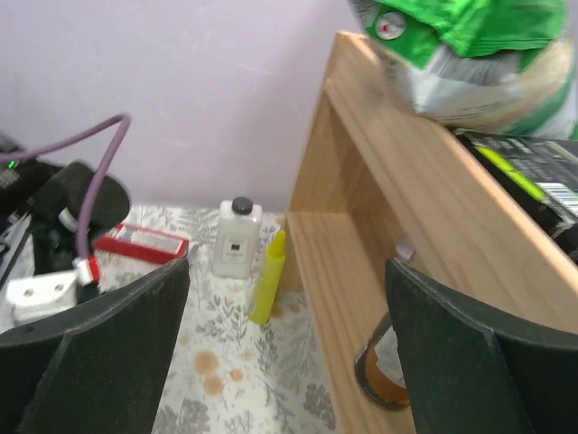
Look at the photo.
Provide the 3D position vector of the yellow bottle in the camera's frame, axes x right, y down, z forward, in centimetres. (-3.3, 8.8, 56.6)
